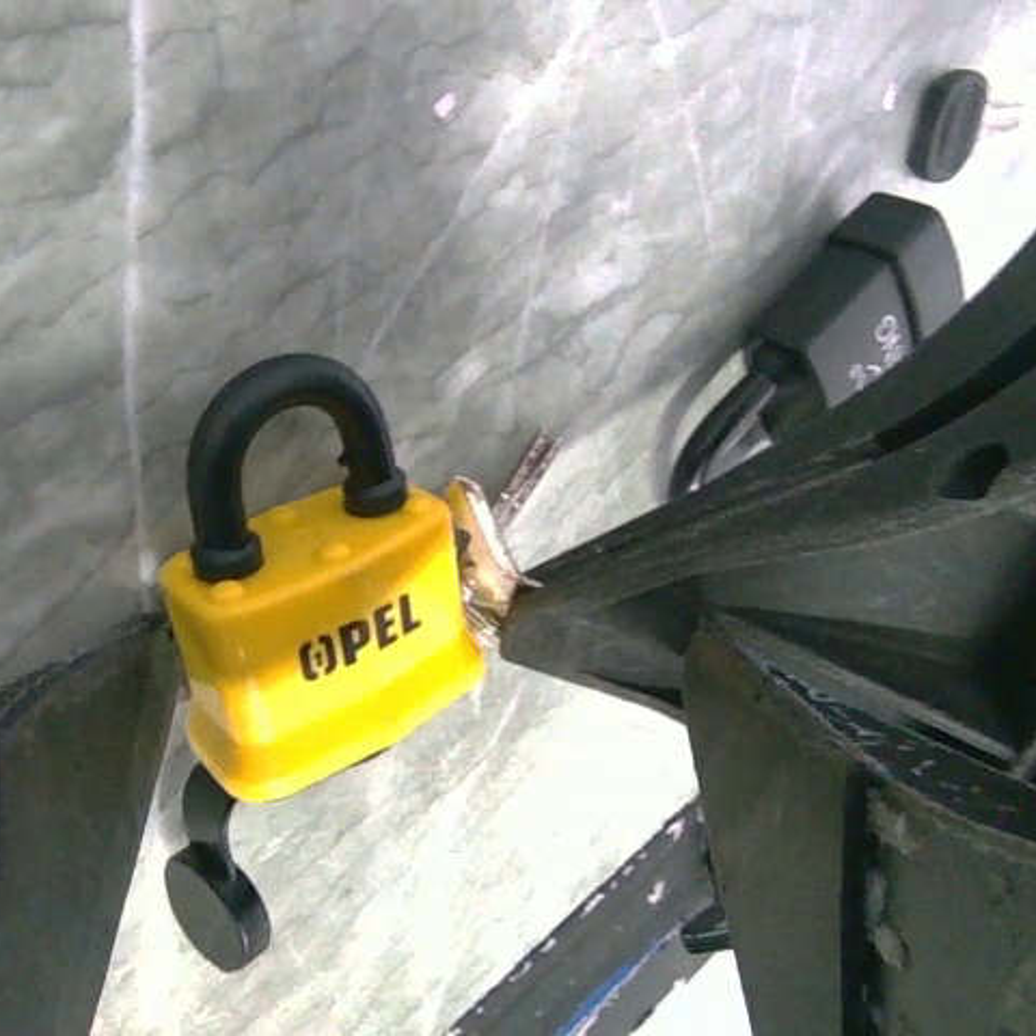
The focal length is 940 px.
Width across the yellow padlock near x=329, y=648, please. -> 45 mm
